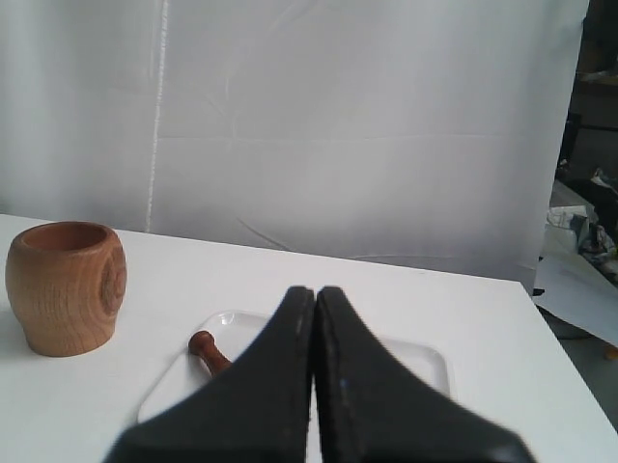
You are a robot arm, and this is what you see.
Operator: Check which of point (x=538, y=14) and point (x=48, y=237) is farther from the camera.
Robot: Point (x=538, y=14)
Operator: Compute the norm of the vector from point (x=48, y=237) to point (x=341, y=114). No need to be exact.
Robot: Roughly 465 millimetres
Operator: Work out how far point (x=490, y=312) is from the camera's viewpoint. No need to be exact.
Robot: Roughly 634 millimetres
Operator: How much distance lies between point (x=576, y=111) and point (x=597, y=173), point to point? No need to be exact.
Robot: Roughly 481 millimetres
Operator: From the camera's point of view, which is nearer: point (x=341, y=114) or point (x=576, y=111)?
Robot: Point (x=341, y=114)
Operator: does point (x=73, y=60) sit closer to the lens than point (x=597, y=173) does
Return a boolean.
Robot: True
Operator: What's the 3D distance point (x=490, y=312) to point (x=73, y=60)? No need to be exact.
Robot: Roughly 733 millimetres
